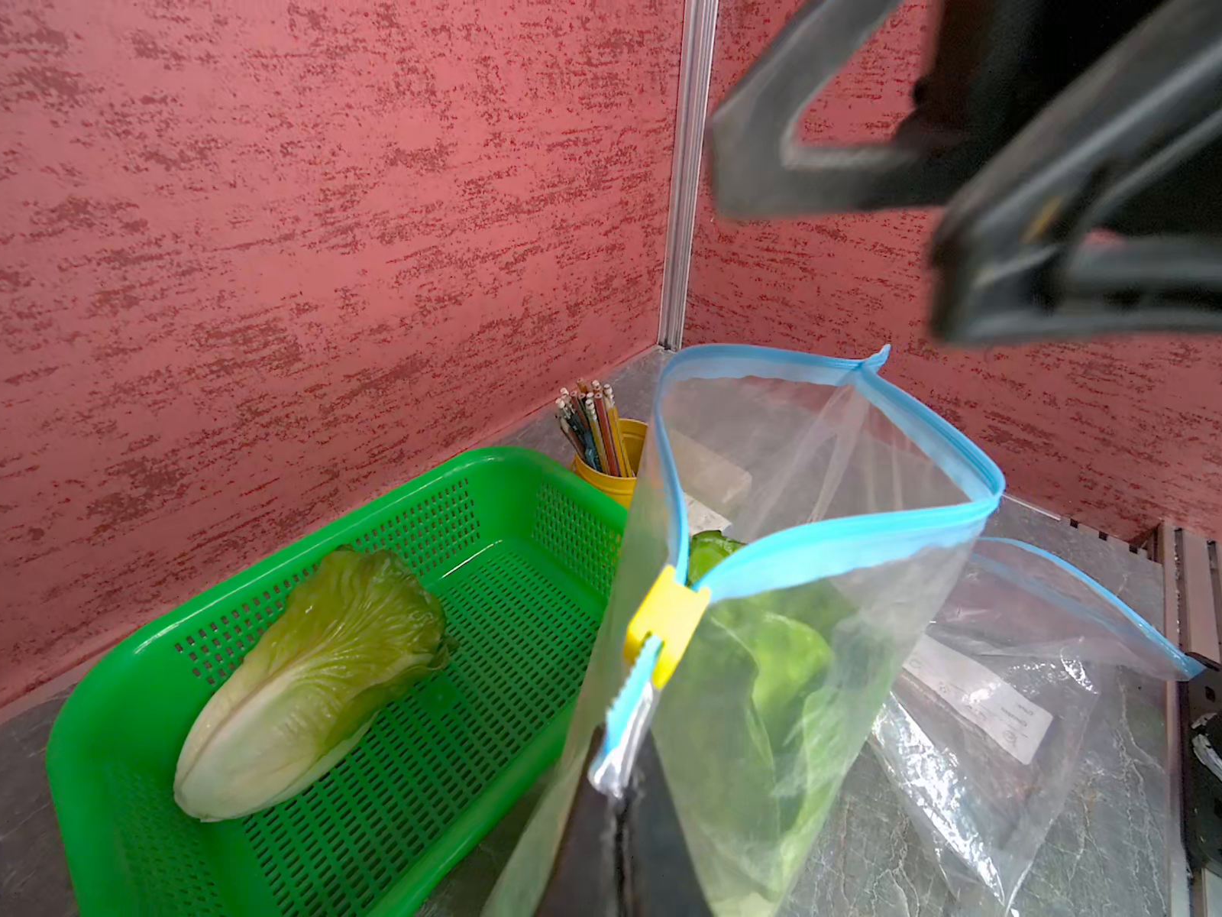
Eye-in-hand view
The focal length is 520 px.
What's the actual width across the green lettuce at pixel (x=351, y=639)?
9.4 centimetres
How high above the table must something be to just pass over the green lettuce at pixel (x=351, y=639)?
6.5 centimetres
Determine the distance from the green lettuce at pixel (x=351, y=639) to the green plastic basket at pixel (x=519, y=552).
20.1 centimetres
